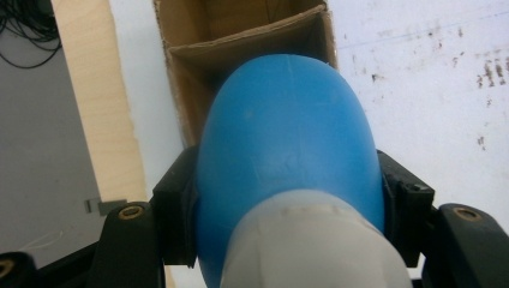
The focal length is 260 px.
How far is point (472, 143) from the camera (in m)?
0.303
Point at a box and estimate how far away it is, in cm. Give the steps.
Pixel: (274, 28)
Endpoints: (168, 73), (333, 42)
Span in the image = √((333 − 168)² + (73 − 42)²) = 168 px
Real span ≈ 9.9 cm
Distance from the camera = focal length × real span ÷ span in the image = 260 × 9.9 ÷ 168 = 15.3 cm
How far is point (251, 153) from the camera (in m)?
0.074
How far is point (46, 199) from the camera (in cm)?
110.9
